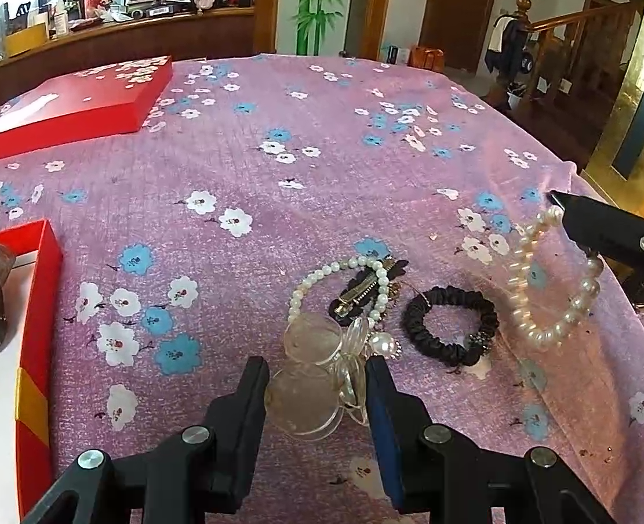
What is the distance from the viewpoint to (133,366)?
5.86 inches

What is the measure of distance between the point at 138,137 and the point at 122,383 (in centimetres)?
27.2

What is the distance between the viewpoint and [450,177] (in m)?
0.313

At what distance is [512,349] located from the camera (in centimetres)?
18.1

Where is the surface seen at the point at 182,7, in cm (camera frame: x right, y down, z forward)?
(-28.6, -53.1, 56.1)

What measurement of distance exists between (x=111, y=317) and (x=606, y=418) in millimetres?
294

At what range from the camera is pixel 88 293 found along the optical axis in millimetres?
175

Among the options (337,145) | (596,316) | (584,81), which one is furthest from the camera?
(584,81)

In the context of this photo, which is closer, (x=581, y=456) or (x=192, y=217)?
(x=581, y=456)

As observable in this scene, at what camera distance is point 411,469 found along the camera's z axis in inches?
2.67

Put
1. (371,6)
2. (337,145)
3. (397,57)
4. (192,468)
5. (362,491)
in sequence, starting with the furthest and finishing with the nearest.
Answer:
(397,57), (371,6), (337,145), (362,491), (192,468)

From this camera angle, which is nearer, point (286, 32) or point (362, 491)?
point (362, 491)

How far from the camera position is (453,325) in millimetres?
191

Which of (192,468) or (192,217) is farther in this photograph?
(192,217)

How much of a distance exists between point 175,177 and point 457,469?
277mm

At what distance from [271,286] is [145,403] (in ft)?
0.305

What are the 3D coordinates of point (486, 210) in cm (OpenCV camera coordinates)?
(13.9, -4.4, 27.8)

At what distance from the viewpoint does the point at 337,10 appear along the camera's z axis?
0.764 meters

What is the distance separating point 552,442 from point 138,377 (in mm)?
211

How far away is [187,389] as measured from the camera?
0.479 ft

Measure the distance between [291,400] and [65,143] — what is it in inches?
14.95

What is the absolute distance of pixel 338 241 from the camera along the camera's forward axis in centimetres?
23.0

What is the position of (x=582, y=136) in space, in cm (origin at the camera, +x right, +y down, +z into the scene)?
(182.6, -89.6, 190.0)
